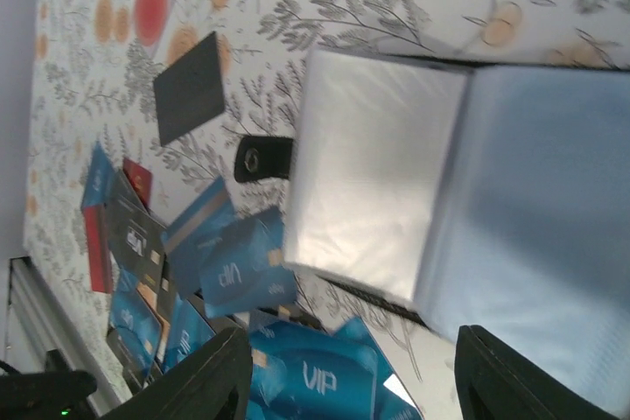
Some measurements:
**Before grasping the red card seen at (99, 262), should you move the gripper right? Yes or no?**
no

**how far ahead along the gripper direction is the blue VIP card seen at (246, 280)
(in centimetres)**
11.1 centimetres

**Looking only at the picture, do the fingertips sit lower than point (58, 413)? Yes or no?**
no

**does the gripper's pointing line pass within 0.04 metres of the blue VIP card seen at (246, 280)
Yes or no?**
no

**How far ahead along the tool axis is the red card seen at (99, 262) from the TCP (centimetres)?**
22.9 centimetres

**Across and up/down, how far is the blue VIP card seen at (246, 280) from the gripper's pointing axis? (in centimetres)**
left: 6.7 centimetres / down: 6.0 centimetres

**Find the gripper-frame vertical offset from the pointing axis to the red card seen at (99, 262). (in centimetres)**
down: 12.8 centimetres

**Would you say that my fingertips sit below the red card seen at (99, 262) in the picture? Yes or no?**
yes

